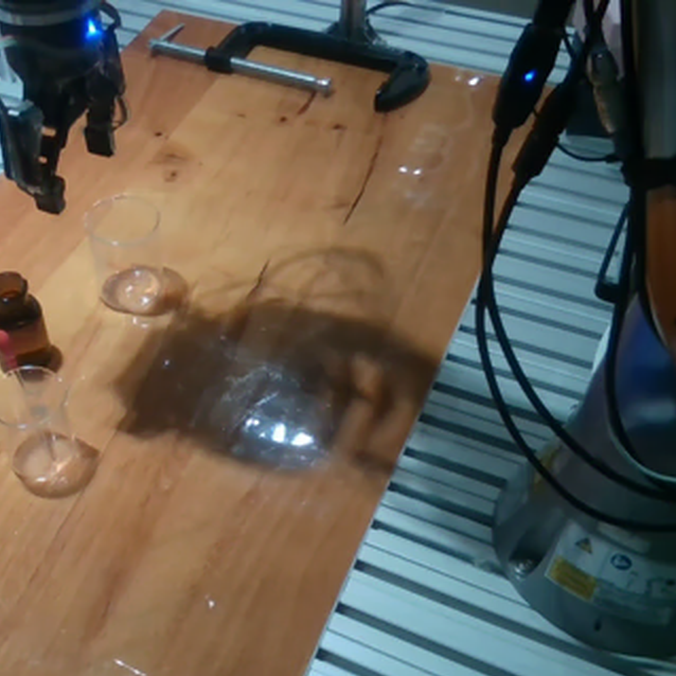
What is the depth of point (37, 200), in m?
0.79
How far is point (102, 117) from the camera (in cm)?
82.8
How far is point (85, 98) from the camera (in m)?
0.78
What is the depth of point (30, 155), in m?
0.73
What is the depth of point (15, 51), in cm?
71.2
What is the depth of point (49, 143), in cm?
75.7
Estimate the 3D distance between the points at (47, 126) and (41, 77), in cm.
5.0
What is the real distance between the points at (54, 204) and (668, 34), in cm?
47.6
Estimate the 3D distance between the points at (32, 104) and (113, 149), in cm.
12.8
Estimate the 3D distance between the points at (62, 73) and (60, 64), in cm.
0.7
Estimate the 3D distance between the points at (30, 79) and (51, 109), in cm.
2.9
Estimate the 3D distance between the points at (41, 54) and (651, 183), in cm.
42.5
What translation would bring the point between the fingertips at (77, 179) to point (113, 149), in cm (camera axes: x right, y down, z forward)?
2.9, -2.9, 1.7
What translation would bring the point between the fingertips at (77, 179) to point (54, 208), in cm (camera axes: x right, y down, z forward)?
-1.5, 3.1, -3.5
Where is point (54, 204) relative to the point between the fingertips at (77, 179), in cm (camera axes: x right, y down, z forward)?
-1.4, 2.9, -3.9
